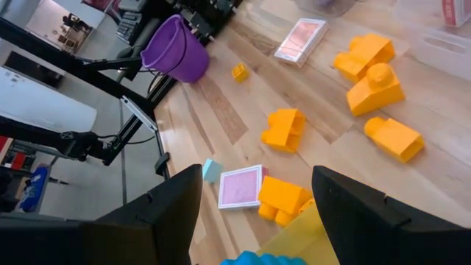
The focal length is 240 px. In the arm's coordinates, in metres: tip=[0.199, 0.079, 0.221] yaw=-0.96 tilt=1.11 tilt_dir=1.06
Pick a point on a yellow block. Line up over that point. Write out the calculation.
Yellow block: pixel (372, 48)
Spot straight below the gripper: (389, 239)
Offset right in the image ≈ 0.060 m, ignoring height (the point only appears left of the landing spot because of the viewpoint)
Offset up in the image ≈ 0.234 m
Image right, in the arm's axes = (cos(yaw), sin(yaw)) = (cos(-0.96), sin(-0.96)) = (0.574, -0.819)
Image up, in the arm's axes = (-sin(yaw), cos(yaw)) = (0.819, 0.574)
Move = offset right × image right + offset up × image up = 0.060 × (0.574, -0.819) + 0.234 × (0.819, 0.574) = (0.226, 0.085) m
Goal = tip + move = (0.199, 0.079) + (0.226, 0.085) = (0.425, 0.164) m
Distance to move = √(0.226² + 0.085²) = 0.241 m
Lined up already (within 0.02 m)? 0.241 ≥ 0.02, so no
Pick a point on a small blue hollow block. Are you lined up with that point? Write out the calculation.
Small blue hollow block: pixel (211, 168)
Spot straight below the gripper: (389, 239)
Offset right in the image ≈ -0.256 m
Offset up in the image ≈ 0.151 m
Image right, in the arm's axes = (cos(yaw), sin(yaw)) = (cos(-0.96), sin(-0.96)) = (0.574, -0.819)
Image up, in the arm's axes = (-sin(yaw), cos(yaw)) = (0.819, 0.574)
Move = offset right × image right + offset up × image up = -0.256 × (0.574, -0.819) + 0.151 × (0.819, 0.574) = (-0.023, 0.296) m
Goal = tip + move = (0.199, 0.079) + (-0.023, 0.296) = (0.176, 0.375) m
Distance to move = √((-0.023)² + 0.296²) = 0.297 m
Lined up (within 0.02 m)? 0.297 ≥ 0.02, so no
